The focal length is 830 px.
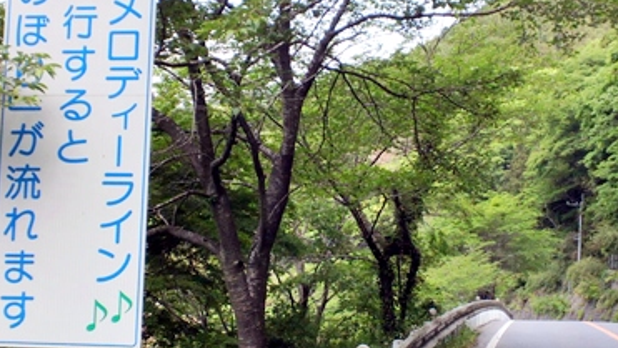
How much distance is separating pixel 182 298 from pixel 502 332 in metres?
10.9

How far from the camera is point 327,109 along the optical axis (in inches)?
425

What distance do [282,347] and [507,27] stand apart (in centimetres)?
558

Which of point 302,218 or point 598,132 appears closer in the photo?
point 302,218

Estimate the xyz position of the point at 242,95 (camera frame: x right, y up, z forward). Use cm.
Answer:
(-59, 69, 730)

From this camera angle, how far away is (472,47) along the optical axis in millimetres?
11914

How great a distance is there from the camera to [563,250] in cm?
5251

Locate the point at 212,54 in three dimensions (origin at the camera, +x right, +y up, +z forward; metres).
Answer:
(-0.88, 1.09, 7.55)

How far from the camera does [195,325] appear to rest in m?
11.7

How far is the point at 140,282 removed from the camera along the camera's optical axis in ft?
13.7

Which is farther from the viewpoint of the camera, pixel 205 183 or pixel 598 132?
pixel 598 132

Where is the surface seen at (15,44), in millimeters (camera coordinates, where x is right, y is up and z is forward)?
(-1575, 699, 4473)

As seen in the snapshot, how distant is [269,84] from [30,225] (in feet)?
12.8

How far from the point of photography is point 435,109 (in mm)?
10939

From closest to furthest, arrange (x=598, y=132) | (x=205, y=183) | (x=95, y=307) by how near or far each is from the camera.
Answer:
(x=95, y=307), (x=205, y=183), (x=598, y=132)

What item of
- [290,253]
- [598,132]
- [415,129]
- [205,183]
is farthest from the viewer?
[598,132]

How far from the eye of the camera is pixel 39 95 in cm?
442

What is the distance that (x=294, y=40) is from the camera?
8.13 meters

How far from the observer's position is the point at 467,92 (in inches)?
405

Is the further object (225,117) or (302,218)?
(302,218)

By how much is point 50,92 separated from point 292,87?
15.1 ft

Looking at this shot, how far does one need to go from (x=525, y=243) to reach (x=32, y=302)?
38.2m

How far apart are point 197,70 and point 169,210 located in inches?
124
